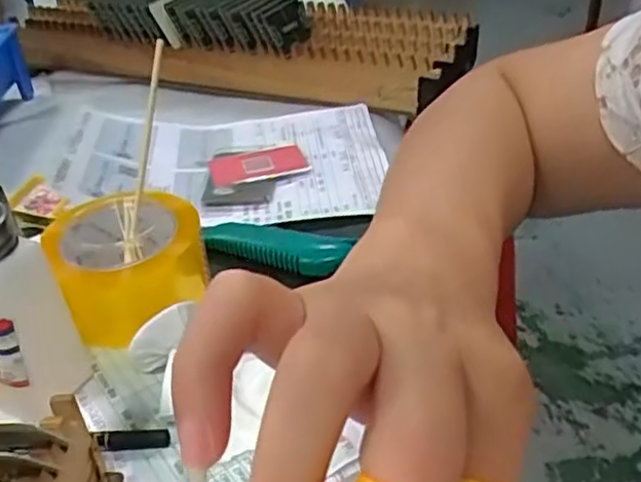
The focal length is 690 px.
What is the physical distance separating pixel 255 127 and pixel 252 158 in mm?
82

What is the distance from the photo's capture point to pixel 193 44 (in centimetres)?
74.4

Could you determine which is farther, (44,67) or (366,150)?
(44,67)

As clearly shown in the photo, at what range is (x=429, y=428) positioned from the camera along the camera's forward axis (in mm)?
138

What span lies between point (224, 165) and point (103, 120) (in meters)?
0.136

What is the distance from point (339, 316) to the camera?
0.167 meters

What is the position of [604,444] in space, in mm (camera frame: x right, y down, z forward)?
(508, 366, 1255)

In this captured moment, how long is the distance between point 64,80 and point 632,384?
3.857ft

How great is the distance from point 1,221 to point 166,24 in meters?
0.419

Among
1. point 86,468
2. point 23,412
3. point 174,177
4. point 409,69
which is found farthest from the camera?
point 409,69

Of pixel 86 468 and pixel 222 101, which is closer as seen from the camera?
pixel 86 468

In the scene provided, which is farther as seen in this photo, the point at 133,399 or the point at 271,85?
the point at 271,85

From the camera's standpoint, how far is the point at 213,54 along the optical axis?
0.740 m

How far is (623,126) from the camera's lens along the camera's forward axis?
12.56 inches

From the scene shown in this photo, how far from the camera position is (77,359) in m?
0.424

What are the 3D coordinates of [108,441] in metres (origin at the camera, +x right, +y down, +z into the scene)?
(-0.118, 0.111, 0.371)

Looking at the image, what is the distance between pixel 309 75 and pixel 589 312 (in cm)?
106.5

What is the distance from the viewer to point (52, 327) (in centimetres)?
40.7

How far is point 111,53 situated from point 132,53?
0.033 metres

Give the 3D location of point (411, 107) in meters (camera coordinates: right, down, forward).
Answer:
(0.091, -0.134, 0.715)

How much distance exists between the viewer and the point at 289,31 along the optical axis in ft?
2.418

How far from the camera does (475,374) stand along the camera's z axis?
161 millimetres

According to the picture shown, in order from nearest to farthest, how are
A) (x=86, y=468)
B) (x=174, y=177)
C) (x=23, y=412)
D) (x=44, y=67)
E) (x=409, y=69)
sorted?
(x=86, y=468)
(x=23, y=412)
(x=174, y=177)
(x=409, y=69)
(x=44, y=67)
